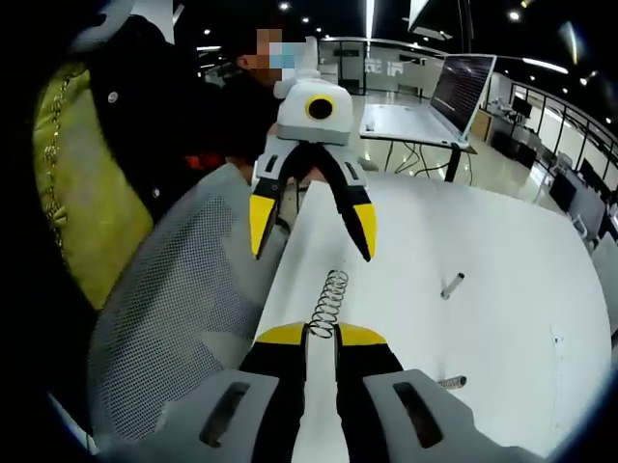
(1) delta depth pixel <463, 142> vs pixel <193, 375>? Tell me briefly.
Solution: Close to 16.7 cm.
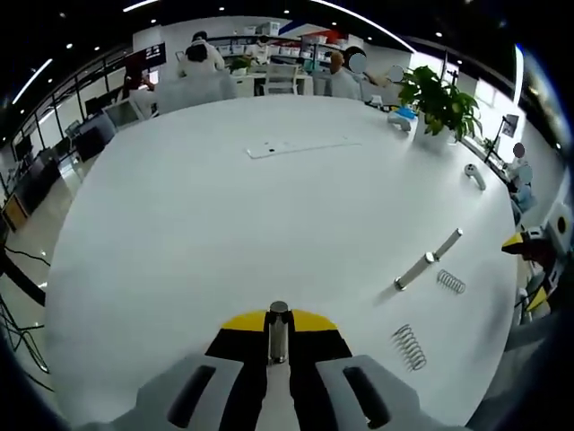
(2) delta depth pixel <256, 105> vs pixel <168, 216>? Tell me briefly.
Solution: Close to 40.5 cm.
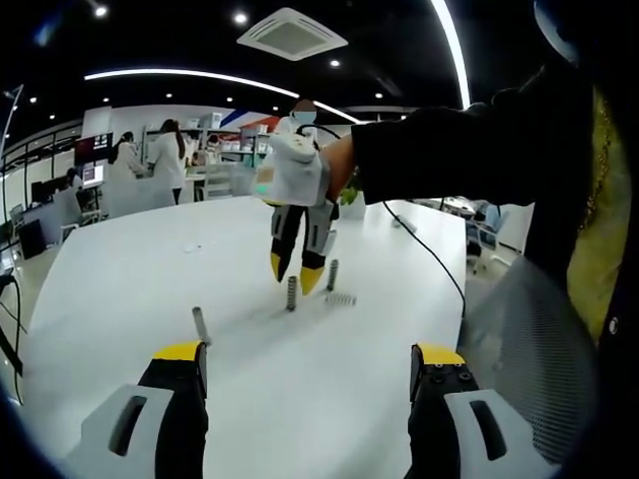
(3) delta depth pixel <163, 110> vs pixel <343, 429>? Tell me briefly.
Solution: Close to 323.0 cm.
